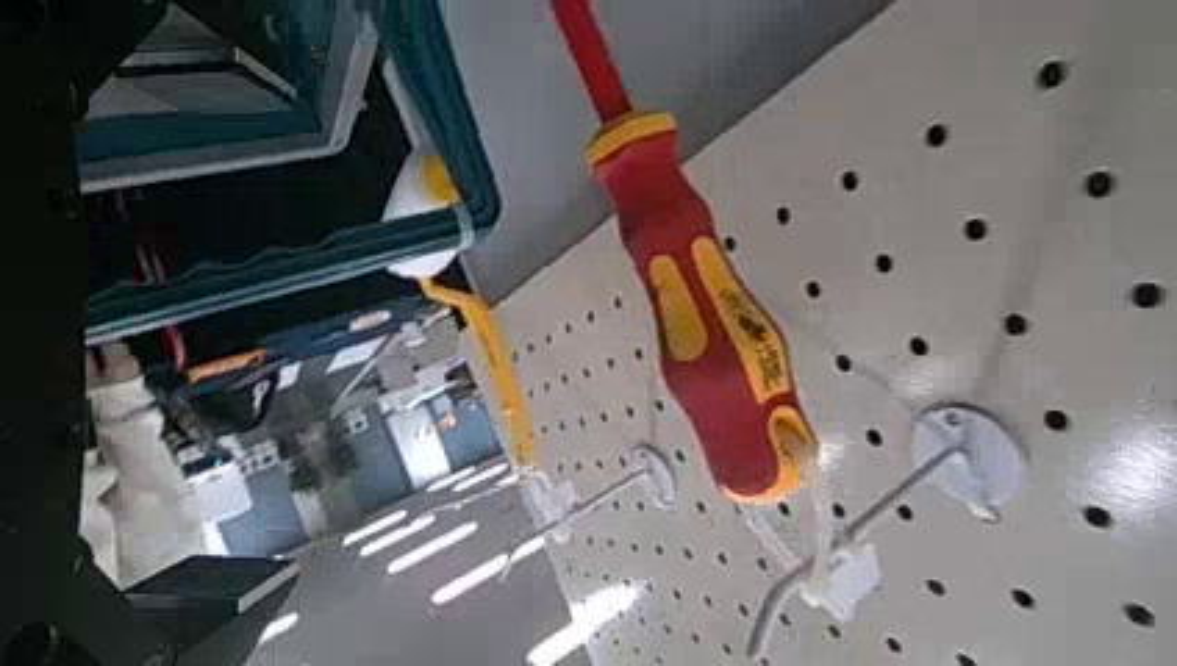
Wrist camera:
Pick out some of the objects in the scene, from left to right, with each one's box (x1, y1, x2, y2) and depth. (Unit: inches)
white pegboard: [500, 0, 1177, 666]; 6.6 in
metal pegboard hook: [500, 444, 677, 580]; 13.2 in
red and yellow screwdriver: [552, 0, 819, 502]; 5.4 in
metal pegboard hook: [747, 405, 1024, 658]; 7.4 in

